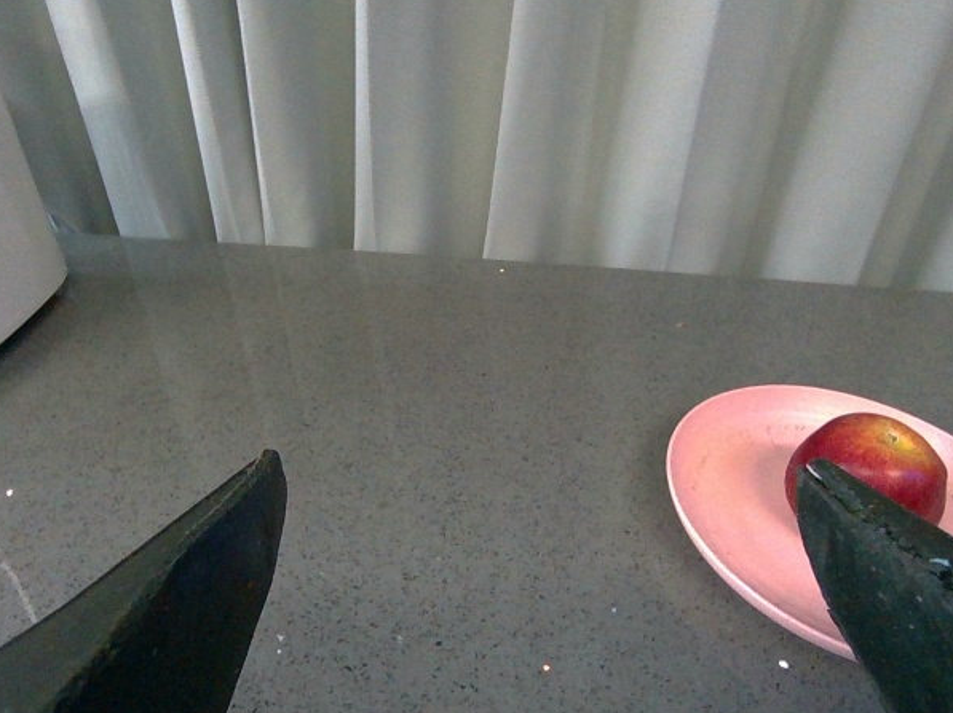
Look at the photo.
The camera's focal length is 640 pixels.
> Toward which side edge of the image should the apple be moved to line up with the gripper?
Left.
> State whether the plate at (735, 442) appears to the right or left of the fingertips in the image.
Right.
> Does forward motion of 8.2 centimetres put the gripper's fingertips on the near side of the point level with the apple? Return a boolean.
True
